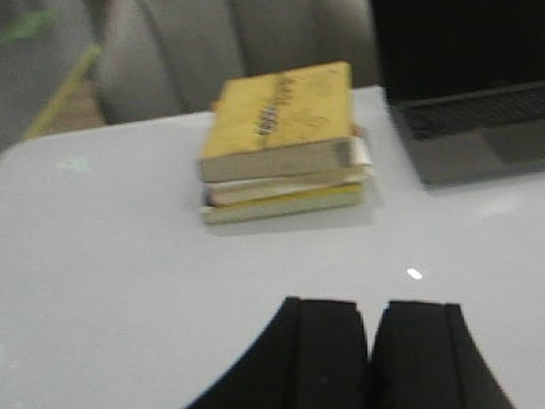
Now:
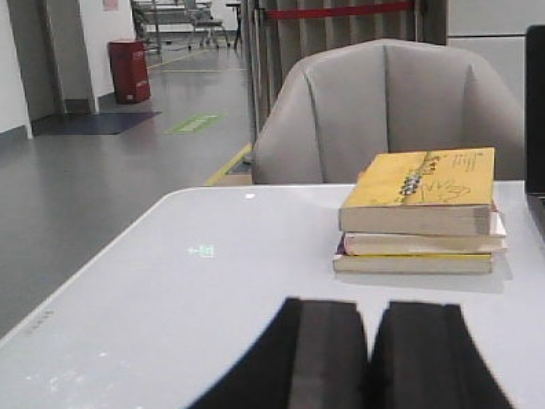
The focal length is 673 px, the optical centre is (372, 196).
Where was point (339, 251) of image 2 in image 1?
[206, 203]
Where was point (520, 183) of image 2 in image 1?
[379, 90]
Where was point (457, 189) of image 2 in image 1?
[316, 121]
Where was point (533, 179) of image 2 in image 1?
[390, 87]
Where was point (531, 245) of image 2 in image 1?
[396, 163]
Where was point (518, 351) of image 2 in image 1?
[392, 287]
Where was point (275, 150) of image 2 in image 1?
[120, 78]
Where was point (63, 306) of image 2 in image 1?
out of view
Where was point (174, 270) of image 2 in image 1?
[29, 250]
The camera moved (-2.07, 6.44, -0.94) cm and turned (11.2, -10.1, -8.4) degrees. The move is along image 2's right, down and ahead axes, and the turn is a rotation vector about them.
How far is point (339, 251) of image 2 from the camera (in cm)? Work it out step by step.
In image 1: (206, 203)
Lens distortion: small
With the camera's turn undone = (206, 203) rotated by (-11.2, 10.1, 8.4) degrees = (317, 319)
Parallax in y = 319 - 251 = 68 px
Pixels from centre = 319 - 196 = 123 px
Depth = (focal length · move down - pixels from centre · move ahead) / parallax = (673 · 6.44 - 123 · (-0.94)) / 68 = (4334.12 - (-115.62)) / 68 = 4449.74 / 68 = 65.4 cm
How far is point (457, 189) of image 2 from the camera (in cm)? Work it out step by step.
In image 1: (316, 121)
Lens distortion: small
With the camera's turn undone = (316, 121) rotated by (-11.2, 10.1, 8.4) degrees = (437, 254)
Parallax in y = 254 - 189 = 65 px
Pixels from centre = 254 - 196 = 58 px
Depth = (focal length · move down - pixels from centre · move ahead) / parallax = (673 · 6.44 - 58 · (-0.94)) / 65 = (4334.12 - (-54.52)) / 65 = 4388.64 / 65 = 67.5 cm
